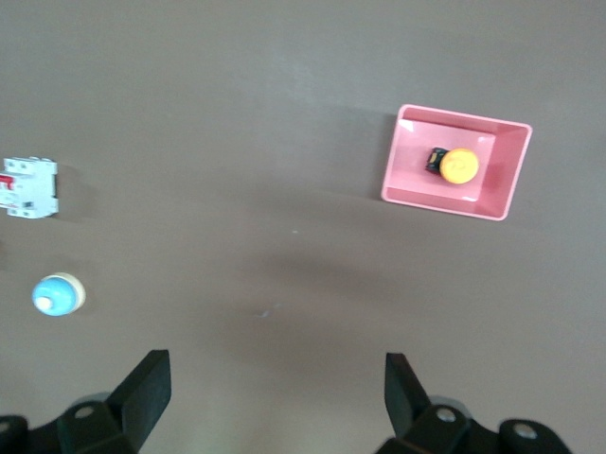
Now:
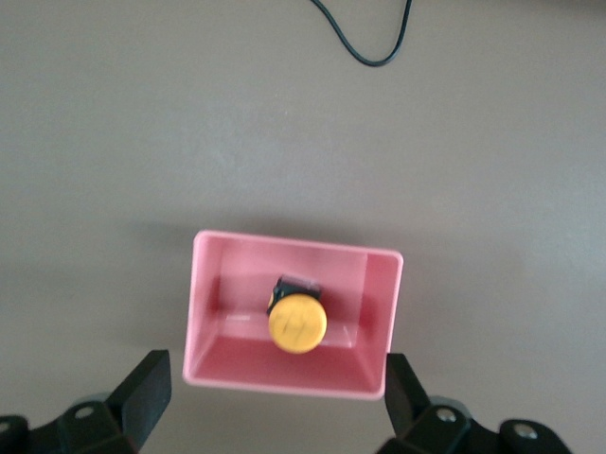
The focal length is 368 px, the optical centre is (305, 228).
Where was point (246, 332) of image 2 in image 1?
[404, 186]
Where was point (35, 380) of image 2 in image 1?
[267, 208]
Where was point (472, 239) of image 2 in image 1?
[575, 130]
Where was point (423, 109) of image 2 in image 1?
[553, 29]
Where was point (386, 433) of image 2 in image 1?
[490, 264]
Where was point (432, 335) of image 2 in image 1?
[533, 198]
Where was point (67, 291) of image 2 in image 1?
[291, 152]
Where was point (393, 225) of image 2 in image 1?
[516, 117]
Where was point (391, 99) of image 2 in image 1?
[529, 22]
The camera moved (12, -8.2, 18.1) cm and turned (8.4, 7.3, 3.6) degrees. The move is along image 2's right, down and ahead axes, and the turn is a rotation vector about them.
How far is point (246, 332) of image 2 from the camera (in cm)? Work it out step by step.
Same point in image 1: (404, 186)
Lens distortion: small
Without the rotation = (404, 186) rotated by (-8.4, -7.3, -3.6) degrees = (354, 236)
Shift in x = 354 - 246 = 108 px
Pixels from centre = 354 - 305 = 49 px
Depth = (focal length × move right - pixels from centre × move ahead) / shift = (368 × 12 - 49 × 18.1) / 108 = (4416 - 886.9) / 108 = 3529.1 / 108 = 32.7 cm
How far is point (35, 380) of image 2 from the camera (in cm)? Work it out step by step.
Same point in image 1: (267, 208)
Lens distortion: small
Without the rotation = (267, 208) rotated by (-8.4, -7.3, -3.6) degrees = (219, 266)
Shift in x = 219 - 35 = 184 px
Pixels from centre = 219 - 305 = -86 px
Depth = (focal length × move right - pixels from centre × move ahead) / shift = (368 × 12 - (-86) × 18.1) / 184 = (4416 - (-1556.6)) / 184 = 5972.6 / 184 = 32.5 cm
